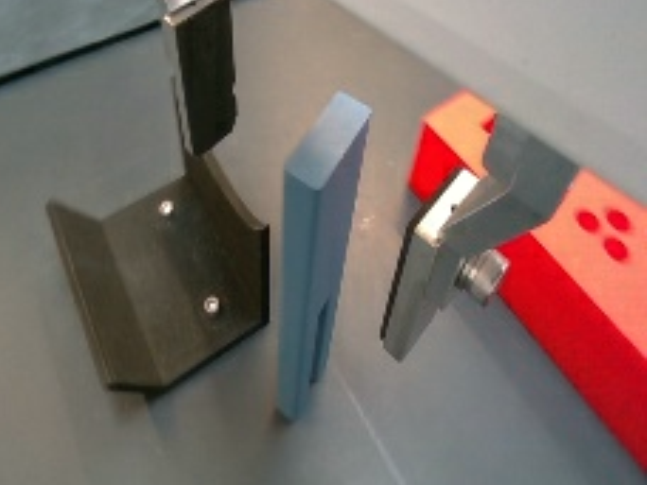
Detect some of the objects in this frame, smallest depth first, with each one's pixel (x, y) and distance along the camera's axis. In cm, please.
blue rectangular block: [322, 177], 15.2 cm
red block: [577, 282], 26.0 cm
black metal bracket: [174, 279], 30.8 cm

